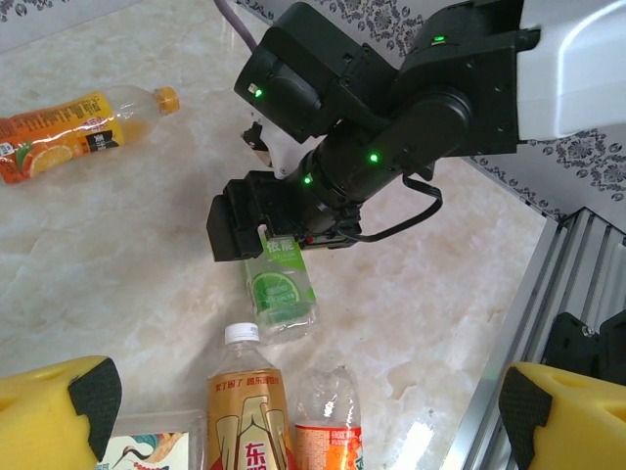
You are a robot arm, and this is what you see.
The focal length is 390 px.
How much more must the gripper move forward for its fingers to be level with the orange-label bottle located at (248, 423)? approx. 12.7 centimeters
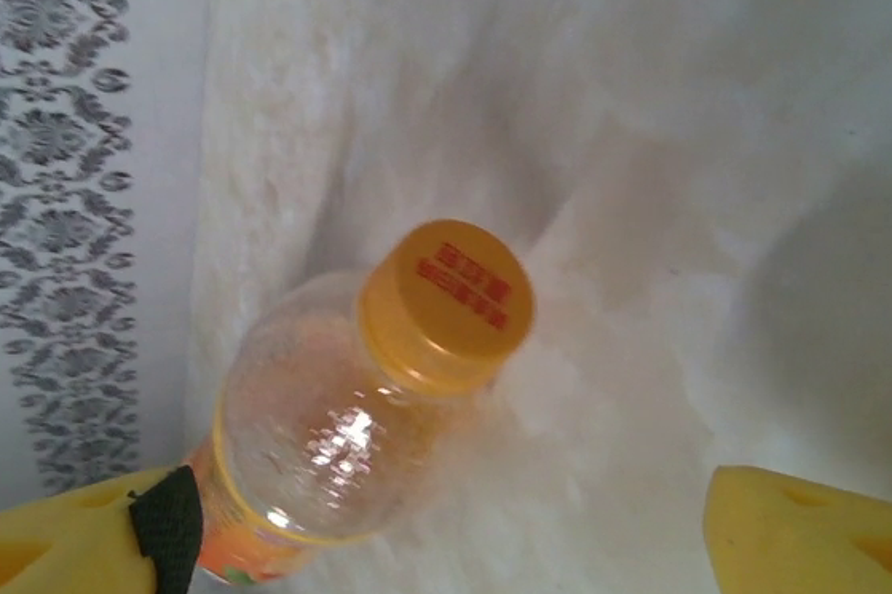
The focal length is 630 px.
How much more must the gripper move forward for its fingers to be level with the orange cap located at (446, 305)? approx. 2.6 centimeters
